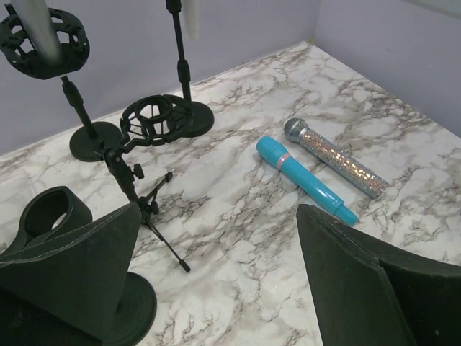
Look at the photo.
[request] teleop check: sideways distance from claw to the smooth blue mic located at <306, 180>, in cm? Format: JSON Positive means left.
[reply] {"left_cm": -14.4}
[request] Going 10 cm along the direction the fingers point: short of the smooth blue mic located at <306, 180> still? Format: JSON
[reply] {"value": true}
